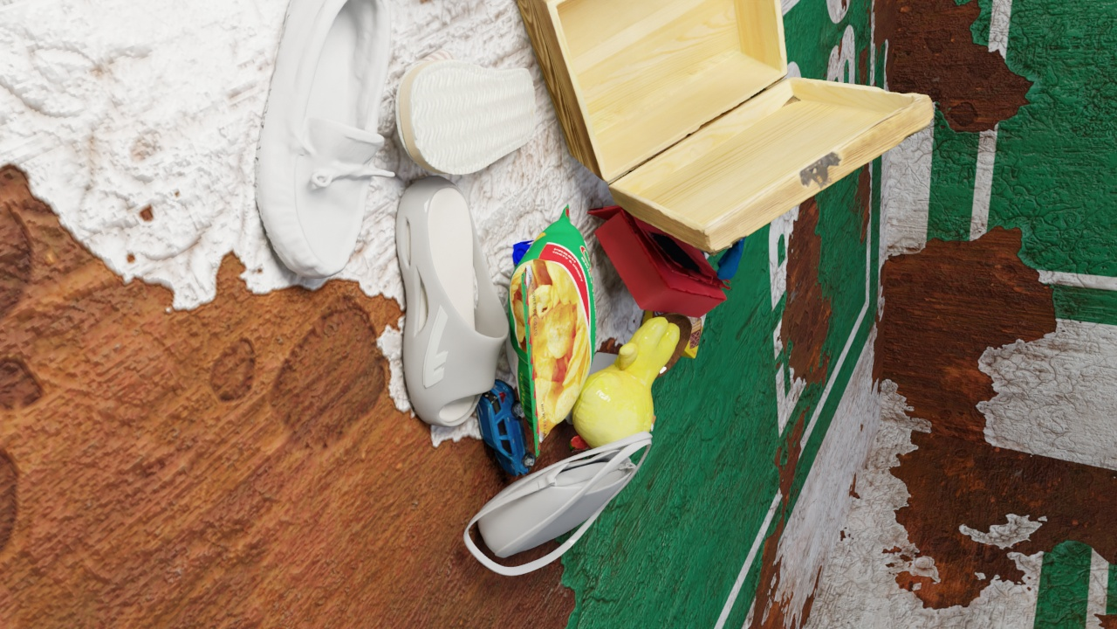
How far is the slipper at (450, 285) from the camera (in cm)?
80.3
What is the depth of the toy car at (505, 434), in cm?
92.3
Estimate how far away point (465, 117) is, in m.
0.761
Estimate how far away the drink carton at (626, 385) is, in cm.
114.4
